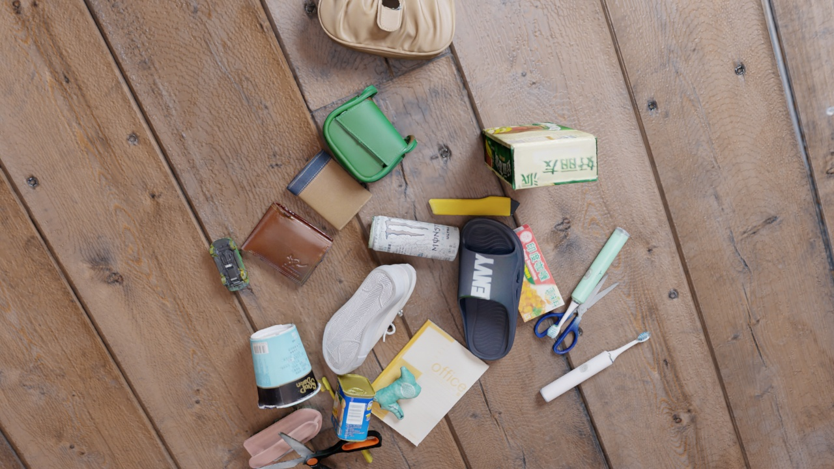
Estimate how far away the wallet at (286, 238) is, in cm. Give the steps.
Opposite edges: (257, 224), (318, 264)
Real size parallel to the image plane: about 12.3 cm
Size in the image = sqrt((318 - 257)^2 + (264 - 224)^2) = 73 px
Focal length: about 600 px
Depth = focal length * real size / size in the image = 600 * 12.3 / 73 = 101.1 cm
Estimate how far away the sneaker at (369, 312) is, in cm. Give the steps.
Opposite edges: (409, 264), (328, 367)
Real size parallel to the image plane: about 22.3 cm
Size in the image = sqrt((409 - 328)^2 + (367 - 264)^2) = 131 px
Depth = focal length * real size / size in the image = 600 * 22.3 / 131 = 102.1 cm
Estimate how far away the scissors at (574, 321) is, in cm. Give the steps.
Opposite edges: (618, 282), (553, 351)
Real size parallel to the image plane: about 16.7 cm
Size in the image = sqrt((618 - 553)^2 + (351 - 282)^2) = 95 px
Depth = focal length * real size / size in the image = 600 * 16.7 / 95 = 105.5 cm
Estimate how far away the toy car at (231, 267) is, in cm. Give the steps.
Opposite edges: (219, 238), (240, 290)
Real size parallel to the image plane: about 9.3 cm
Size in the image = sqrt((240 - 219)^2 + (290 - 238)^2) = 56 px
Depth = focal length * real size / size in the image = 600 * 9.3 / 56 = 99.6 cm
